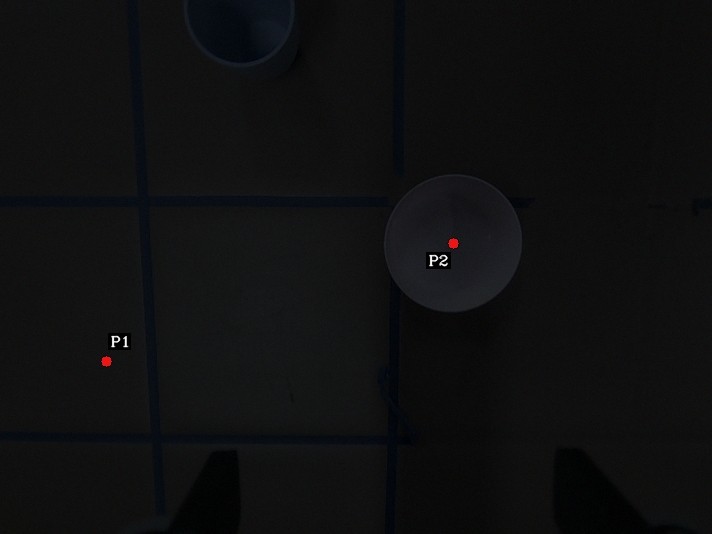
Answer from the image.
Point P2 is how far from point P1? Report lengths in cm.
36.1
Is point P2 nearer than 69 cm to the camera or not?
yes
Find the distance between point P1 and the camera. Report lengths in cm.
51.1
